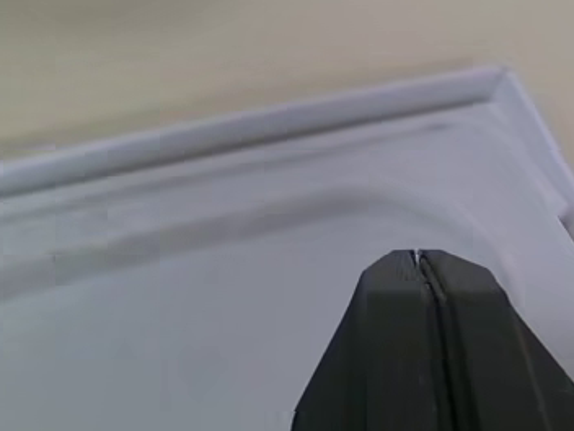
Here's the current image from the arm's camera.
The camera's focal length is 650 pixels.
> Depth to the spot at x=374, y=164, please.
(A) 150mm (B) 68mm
A
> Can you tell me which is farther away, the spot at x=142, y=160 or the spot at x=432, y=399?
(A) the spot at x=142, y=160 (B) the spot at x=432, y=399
A
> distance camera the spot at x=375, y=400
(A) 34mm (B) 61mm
B
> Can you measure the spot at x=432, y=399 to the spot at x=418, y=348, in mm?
7mm.
